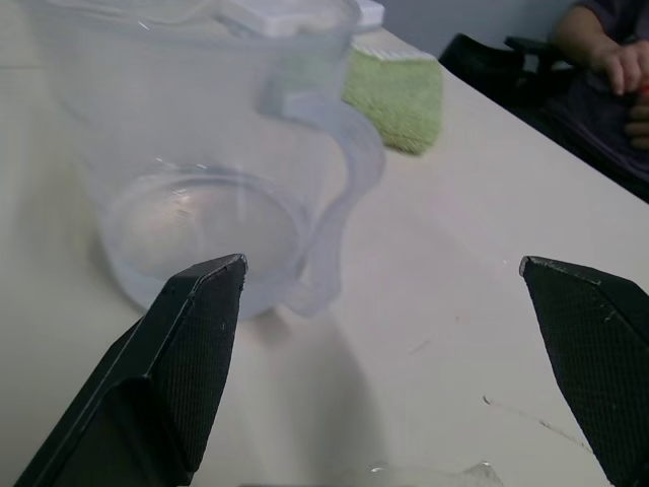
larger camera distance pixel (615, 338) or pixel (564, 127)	pixel (564, 127)
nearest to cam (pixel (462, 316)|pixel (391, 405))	pixel (391, 405)
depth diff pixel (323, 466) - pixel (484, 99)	-11.3 in
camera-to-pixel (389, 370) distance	6.1 in
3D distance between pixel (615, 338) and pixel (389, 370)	3.8 in
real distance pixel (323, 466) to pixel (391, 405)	1.4 in
